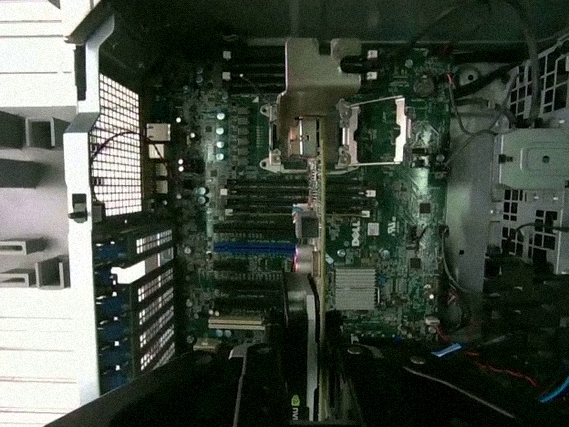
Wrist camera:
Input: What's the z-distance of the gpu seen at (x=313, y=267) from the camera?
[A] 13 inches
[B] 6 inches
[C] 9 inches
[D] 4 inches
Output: B
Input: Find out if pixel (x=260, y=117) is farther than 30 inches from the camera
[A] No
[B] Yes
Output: A
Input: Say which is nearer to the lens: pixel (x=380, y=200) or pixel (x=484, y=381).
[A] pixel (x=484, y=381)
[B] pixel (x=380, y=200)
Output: A
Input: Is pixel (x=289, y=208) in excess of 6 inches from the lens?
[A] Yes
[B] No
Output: A
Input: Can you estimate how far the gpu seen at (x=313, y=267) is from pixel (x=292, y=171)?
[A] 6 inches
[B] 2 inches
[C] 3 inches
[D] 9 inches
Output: D
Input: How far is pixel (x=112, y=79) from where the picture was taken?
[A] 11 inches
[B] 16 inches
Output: A
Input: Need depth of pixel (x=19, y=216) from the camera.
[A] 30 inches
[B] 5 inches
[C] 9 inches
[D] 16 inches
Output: D
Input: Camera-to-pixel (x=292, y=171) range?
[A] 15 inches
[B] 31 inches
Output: A
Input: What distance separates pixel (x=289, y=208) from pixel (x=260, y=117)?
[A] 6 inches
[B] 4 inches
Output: B
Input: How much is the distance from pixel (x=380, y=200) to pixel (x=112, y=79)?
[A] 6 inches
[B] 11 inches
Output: B
